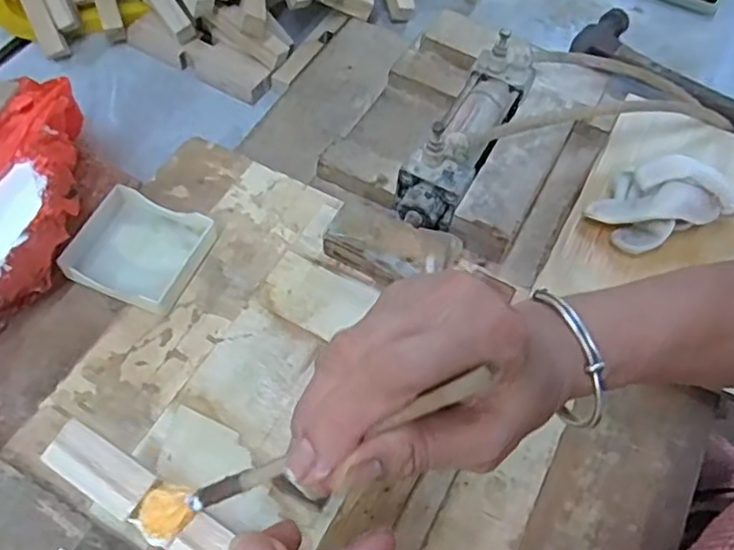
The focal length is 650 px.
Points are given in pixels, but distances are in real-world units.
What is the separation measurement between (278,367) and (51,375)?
0.136 meters

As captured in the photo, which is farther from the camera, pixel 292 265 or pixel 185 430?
pixel 292 265

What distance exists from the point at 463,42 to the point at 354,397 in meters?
0.409

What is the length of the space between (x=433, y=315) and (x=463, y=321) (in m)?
0.010

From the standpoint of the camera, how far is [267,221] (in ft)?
1.488

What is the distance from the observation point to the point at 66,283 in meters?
0.418

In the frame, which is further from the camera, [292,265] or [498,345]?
[292,265]

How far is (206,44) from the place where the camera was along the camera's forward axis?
0.585m

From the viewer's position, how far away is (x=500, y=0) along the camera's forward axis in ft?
2.153

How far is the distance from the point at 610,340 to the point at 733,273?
0.331ft

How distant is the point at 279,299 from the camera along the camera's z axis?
16.44 inches

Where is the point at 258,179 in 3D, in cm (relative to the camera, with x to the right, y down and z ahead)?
(-7.8, -6.9, 47.4)

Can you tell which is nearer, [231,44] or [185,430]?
[185,430]

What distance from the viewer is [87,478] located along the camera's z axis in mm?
225

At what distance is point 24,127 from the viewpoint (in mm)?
400

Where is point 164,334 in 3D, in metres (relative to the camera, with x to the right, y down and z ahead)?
(-0.127, 0.037, 0.405)

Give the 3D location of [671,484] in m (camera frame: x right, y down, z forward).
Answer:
(0.189, 0.130, 0.398)

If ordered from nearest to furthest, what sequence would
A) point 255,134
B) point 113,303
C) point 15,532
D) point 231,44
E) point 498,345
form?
point 498,345
point 15,532
point 113,303
point 255,134
point 231,44

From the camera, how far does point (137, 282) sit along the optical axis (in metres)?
0.424

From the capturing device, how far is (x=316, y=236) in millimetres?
441

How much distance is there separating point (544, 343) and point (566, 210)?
0.805 feet

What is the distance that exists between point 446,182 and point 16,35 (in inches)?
16.68

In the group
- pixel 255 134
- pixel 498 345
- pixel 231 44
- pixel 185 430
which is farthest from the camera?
pixel 231 44
